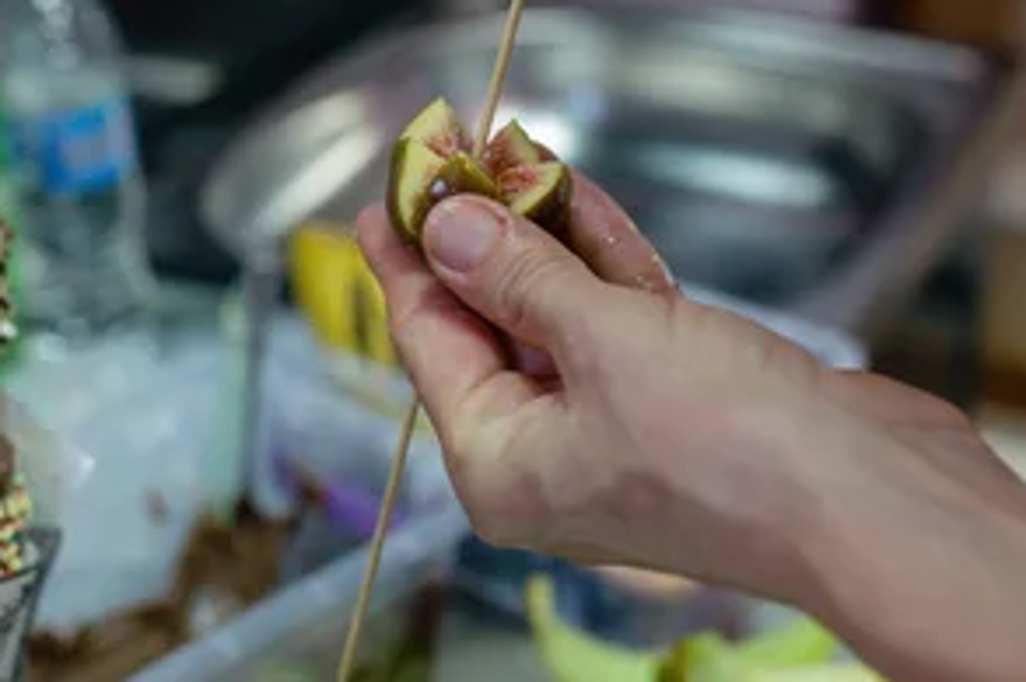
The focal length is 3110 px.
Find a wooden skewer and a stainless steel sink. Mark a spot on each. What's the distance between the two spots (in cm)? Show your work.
Wooden skewer: at (484, 134), depth ≈ 89.6 cm
Stainless steel sink: at (674, 138), depth ≈ 163.9 cm
Difference in the image plane ≈ 9.4 cm
Depth difference = 163.9 − 89.6 = 74.3 cm
Total distance = √(difference in the image plane² + depth difference²) = √(9.4² + 74.3²) = 74.9 cm
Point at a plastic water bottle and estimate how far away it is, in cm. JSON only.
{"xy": [68, 134], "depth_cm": 126.4}
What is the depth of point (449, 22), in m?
1.631
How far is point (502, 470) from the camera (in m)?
0.807
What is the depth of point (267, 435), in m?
1.166
